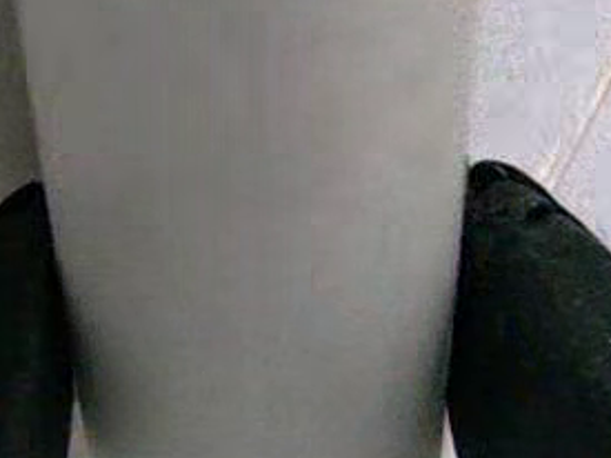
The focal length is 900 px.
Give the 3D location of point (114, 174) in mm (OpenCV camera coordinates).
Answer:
(-15, -4, 69)

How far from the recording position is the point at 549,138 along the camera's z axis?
0.374 ft

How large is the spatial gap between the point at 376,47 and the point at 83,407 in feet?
0.157

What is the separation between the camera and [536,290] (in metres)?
0.077

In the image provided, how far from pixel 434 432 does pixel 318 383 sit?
0.063 feet

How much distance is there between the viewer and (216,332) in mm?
74

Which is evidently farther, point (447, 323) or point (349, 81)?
point (447, 323)

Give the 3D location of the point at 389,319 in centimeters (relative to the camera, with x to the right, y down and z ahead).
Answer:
(0.7, 0.7, 7.8)

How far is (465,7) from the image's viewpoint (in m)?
0.071

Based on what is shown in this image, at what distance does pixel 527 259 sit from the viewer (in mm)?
79

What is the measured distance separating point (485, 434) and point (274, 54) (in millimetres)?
42

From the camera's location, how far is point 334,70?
63mm

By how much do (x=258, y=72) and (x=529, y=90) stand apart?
0.055 meters

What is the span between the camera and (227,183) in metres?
0.066

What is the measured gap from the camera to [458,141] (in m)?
0.076

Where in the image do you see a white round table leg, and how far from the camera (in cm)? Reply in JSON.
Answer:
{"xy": [236, 30], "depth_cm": 6.0}

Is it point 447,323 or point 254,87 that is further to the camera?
point 447,323
